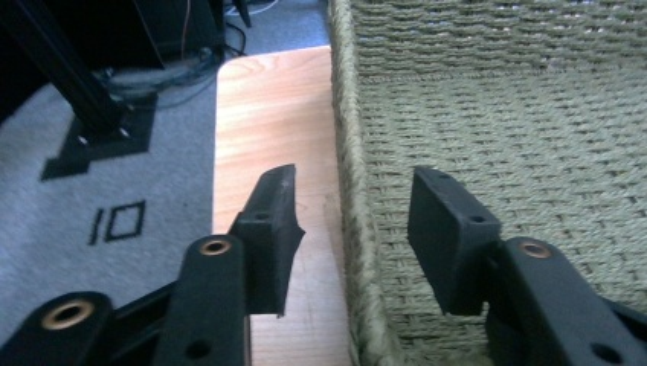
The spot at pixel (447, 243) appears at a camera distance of 8.1cm.
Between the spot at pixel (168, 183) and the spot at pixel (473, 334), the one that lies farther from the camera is the spot at pixel (168, 183).
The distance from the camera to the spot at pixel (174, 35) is 123.7cm.
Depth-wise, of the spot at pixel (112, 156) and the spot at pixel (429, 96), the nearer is the spot at pixel (429, 96).
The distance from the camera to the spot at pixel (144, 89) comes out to 122.6cm.
